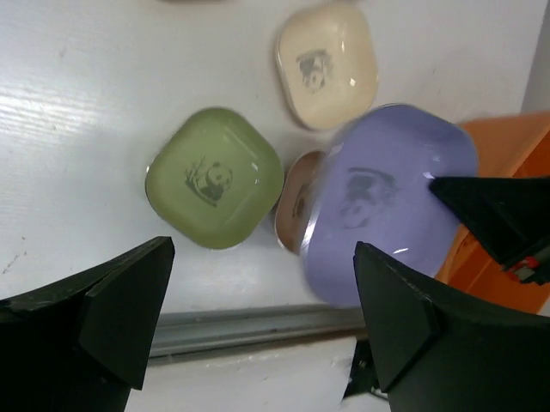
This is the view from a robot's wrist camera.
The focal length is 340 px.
- The lilac rounded-square plate seen at x=375, y=199 would end up on which side, right or left, if the picture were turned through 360°?
- right
- If you kept only the pixel columns with index below width / 2, would the lilac rounded-square plate seen at x=375, y=199 still be visible?
- no
